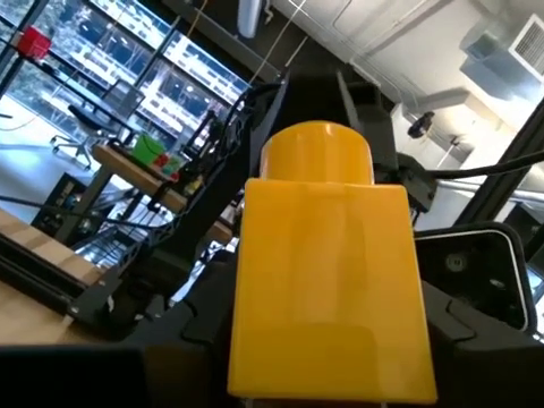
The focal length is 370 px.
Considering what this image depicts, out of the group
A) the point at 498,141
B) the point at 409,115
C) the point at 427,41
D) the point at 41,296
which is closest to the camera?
the point at 41,296

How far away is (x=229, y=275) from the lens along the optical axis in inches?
3.41

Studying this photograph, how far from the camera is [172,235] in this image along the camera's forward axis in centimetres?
48.0

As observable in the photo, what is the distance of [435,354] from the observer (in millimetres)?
67

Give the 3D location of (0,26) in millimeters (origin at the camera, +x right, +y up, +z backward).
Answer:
(-2876, 1879, -3878)

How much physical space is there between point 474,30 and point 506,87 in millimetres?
532

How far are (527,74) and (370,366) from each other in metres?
3.17

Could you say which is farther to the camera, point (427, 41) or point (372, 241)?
point (427, 41)

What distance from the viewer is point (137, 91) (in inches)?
157.58

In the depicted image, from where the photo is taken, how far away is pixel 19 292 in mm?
450

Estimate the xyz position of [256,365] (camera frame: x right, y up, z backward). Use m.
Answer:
(-0.003, -0.027, -0.061)

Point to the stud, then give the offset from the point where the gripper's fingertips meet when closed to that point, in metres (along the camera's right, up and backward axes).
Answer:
[323,363], offset (-0.002, -0.007, 0.048)

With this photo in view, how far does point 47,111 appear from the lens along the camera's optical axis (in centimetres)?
396.8

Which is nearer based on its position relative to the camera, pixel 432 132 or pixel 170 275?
pixel 170 275

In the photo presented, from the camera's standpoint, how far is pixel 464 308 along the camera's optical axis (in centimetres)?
6.9

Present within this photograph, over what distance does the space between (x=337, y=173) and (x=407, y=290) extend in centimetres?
3.0

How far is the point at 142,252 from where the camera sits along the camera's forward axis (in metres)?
0.49

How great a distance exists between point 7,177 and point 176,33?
2.37 m
